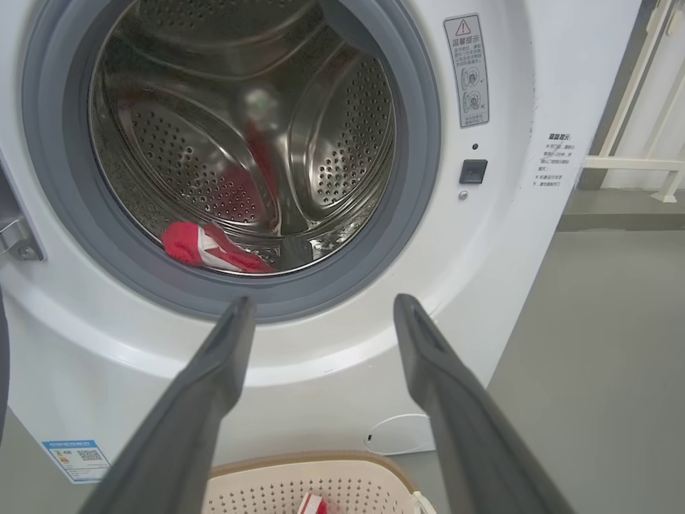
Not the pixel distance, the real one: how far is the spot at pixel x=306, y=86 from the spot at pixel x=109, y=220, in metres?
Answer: 0.329 metres.
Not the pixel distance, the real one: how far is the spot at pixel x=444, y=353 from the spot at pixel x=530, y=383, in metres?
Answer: 0.698 metres.
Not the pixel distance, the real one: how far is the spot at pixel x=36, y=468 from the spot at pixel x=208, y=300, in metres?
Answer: 0.441 metres.
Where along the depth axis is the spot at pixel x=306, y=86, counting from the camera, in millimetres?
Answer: 493 millimetres.
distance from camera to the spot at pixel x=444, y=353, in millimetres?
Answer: 79 millimetres.
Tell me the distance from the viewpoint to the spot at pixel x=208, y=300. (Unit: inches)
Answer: 13.4 inches.
